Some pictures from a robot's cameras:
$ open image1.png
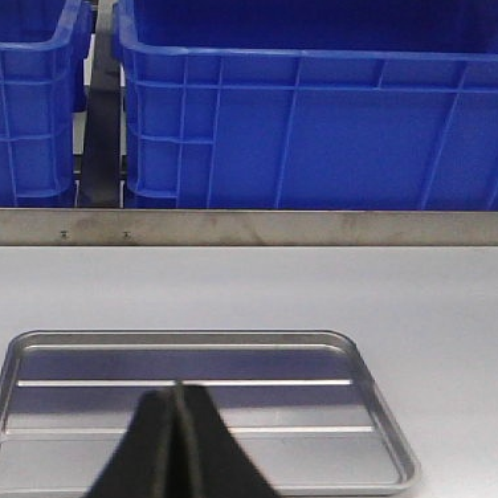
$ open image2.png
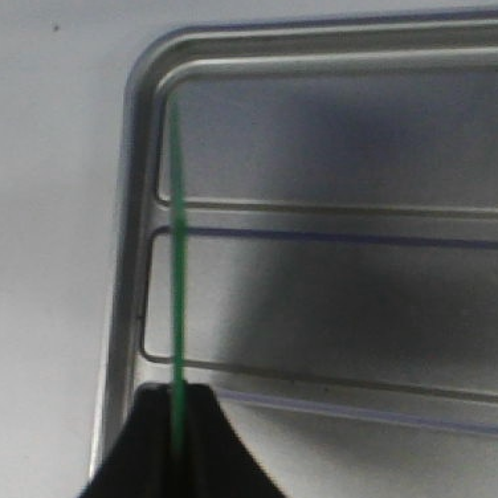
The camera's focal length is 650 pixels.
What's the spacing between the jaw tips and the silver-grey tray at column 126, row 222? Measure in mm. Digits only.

84

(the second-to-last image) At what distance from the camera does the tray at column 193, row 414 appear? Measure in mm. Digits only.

101

